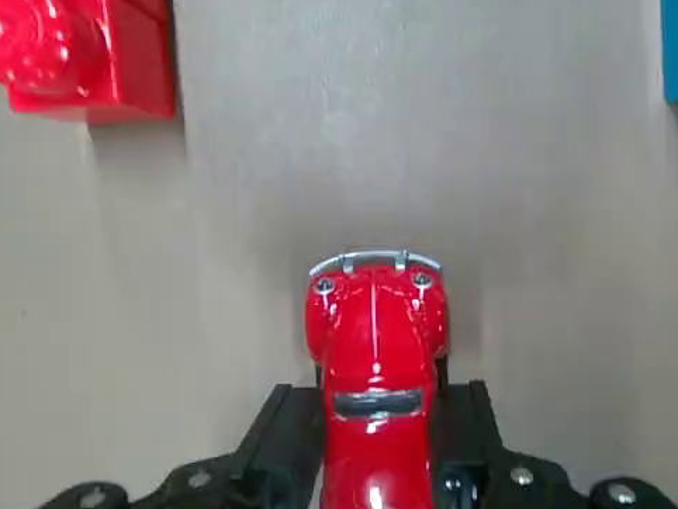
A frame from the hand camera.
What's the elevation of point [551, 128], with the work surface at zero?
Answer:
0.0 centimeters.
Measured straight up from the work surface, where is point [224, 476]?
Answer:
9.1 centimeters.
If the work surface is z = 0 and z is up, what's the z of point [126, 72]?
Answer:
3.2 centimeters.
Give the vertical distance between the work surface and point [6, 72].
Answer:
5.4 centimeters.
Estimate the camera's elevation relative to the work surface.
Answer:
18.9 centimeters.
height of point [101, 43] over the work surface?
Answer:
3.9 centimeters.
